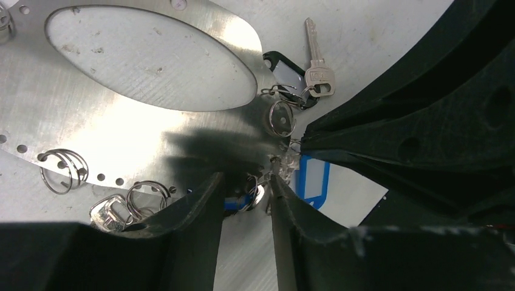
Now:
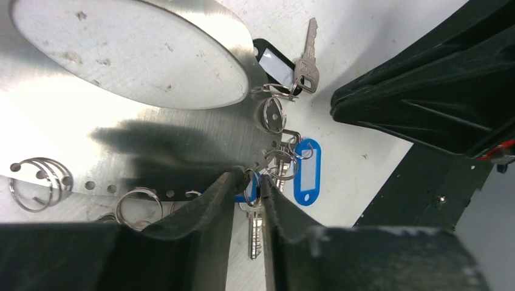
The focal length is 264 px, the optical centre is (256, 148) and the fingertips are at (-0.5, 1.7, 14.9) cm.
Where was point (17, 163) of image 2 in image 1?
[43, 153]
